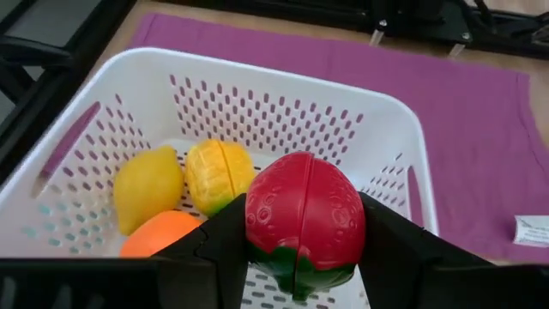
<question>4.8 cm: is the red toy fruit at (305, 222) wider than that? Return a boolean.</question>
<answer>False</answer>
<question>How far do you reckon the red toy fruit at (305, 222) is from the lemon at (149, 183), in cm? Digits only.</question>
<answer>12.8</answer>
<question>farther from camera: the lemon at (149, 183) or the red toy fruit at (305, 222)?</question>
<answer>lemon</answer>
